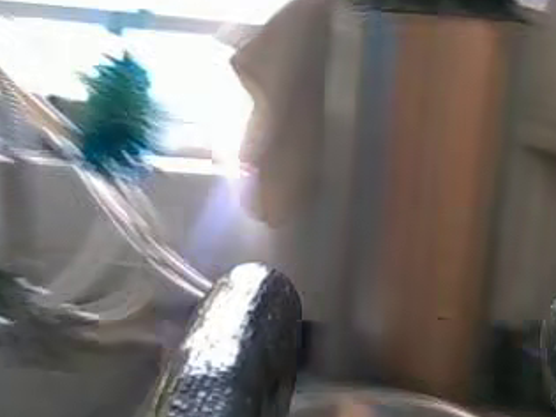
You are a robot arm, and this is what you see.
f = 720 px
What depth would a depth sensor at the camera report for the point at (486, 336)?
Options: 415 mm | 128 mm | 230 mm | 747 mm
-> 415 mm
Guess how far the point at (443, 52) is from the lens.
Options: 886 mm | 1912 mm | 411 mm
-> 411 mm
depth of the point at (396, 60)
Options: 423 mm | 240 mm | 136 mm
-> 423 mm
